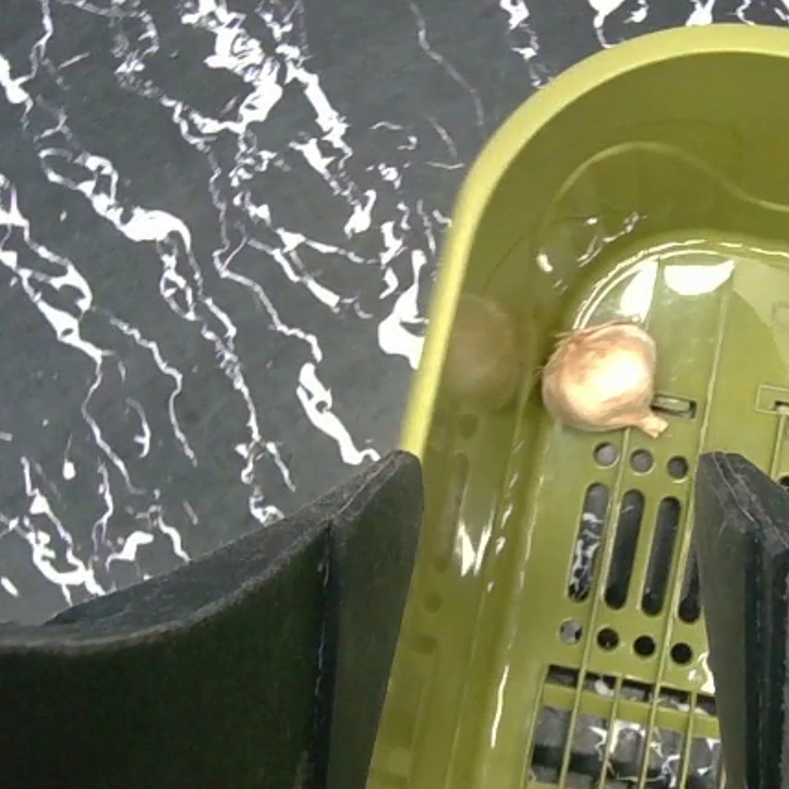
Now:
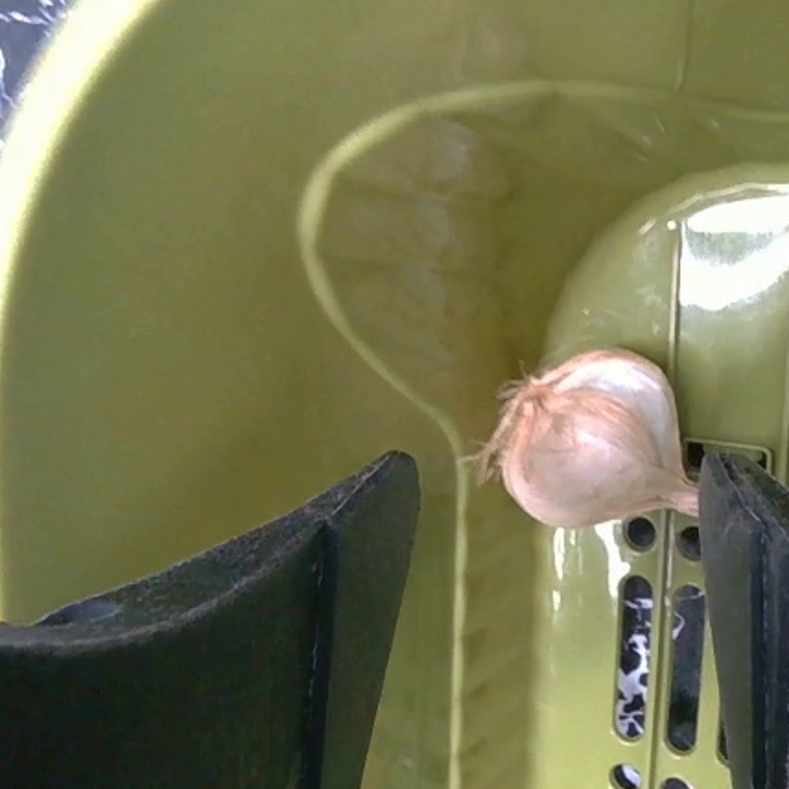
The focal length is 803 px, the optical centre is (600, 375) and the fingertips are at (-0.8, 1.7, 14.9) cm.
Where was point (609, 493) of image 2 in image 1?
[603, 413]
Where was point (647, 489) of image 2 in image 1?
[626, 416]
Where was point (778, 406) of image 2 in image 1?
[708, 375]
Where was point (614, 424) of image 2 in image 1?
[618, 372]
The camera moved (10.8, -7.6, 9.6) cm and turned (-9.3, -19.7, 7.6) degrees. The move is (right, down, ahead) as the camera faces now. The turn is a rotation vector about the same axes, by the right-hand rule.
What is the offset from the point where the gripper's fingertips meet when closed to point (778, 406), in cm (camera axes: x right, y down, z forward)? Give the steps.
In image 1: (708, 375)
Lens distortion: small
Without the rotation = (708, 375) rotated by (9.3, 19.7, -7.6) degrees = (1009, 198)
Parallax in x = 1009 - 778 = 231 px
Pixels from centre = 1009 - 600 = 409 px
Depth = (focal length * move right - pixels from centre * move ahead) / parallax = (803 * 10.8 - 409 * 9.6) / 231 = (8672.4 - 3926.4) / 231 = 4746 / 231 = 20.5 cm
Right of the camera = (x - centre x) * depth / focal length = (778 - 600) * 20.5 / 803 = 4.5 cm
Down from the camera = (y - centre y) * depth / focal length = (406 - 375) * 20.5 / 803 = 0.8 cm
Offset = (right, down, depth) - fingertips = (4.5, 0.8, 20.5) - (-0.8, 1.7, 14.9) = (5.3, -0.9, 5.6) cm
Between the fingers? no
